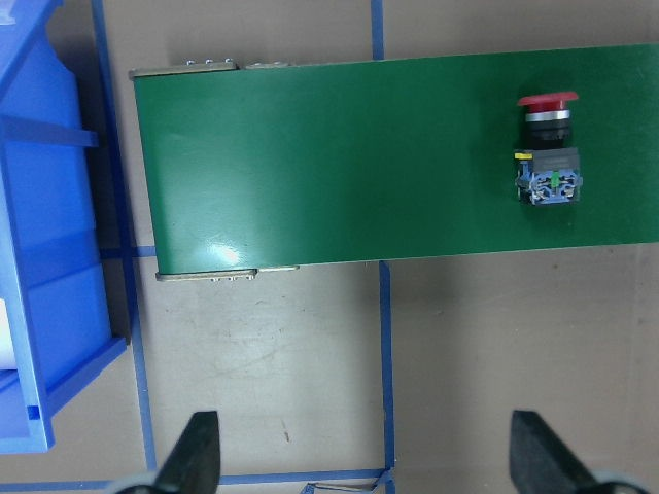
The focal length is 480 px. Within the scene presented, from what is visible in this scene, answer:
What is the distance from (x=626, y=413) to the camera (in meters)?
0.472

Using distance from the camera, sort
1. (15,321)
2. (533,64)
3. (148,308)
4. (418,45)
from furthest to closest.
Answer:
(148,308)
(418,45)
(533,64)
(15,321)

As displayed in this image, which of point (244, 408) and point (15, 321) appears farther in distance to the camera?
point (244, 408)

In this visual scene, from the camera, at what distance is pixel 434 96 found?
1.166 ft

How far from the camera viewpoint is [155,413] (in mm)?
471

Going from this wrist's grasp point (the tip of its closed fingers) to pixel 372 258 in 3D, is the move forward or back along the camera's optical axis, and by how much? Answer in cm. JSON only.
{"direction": "forward", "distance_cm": 21.4}

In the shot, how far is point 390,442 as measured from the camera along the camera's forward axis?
476 millimetres

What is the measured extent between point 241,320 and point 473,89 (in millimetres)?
286

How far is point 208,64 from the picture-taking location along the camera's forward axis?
351 mm

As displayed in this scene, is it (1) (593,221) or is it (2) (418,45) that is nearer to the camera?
(1) (593,221)

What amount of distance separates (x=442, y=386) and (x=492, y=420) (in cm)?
6.3

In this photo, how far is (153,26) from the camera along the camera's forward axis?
1.350 feet

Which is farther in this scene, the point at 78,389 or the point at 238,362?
the point at 238,362

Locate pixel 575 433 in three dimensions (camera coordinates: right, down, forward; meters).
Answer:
(0.242, 0.185, 0.476)

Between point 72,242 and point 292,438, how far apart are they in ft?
0.900

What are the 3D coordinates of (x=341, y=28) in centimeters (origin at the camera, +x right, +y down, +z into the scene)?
(0.8, -19.1, 41.2)

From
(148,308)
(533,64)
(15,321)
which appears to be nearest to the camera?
(15,321)

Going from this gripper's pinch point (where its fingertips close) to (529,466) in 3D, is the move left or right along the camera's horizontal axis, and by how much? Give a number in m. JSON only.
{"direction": "right", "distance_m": 0.042}

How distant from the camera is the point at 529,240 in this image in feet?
1.219

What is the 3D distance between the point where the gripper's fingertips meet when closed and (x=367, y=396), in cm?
32.1

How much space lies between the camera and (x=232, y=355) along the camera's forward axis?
1.514 feet

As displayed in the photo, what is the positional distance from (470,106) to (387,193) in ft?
0.291

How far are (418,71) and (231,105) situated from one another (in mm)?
141

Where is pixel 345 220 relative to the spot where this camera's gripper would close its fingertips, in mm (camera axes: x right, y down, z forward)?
(-2, -79, 210)

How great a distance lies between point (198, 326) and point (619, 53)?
0.418 meters

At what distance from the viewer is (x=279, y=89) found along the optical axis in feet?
1.163

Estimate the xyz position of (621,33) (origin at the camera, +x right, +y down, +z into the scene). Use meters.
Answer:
(0.251, -0.187, 0.413)
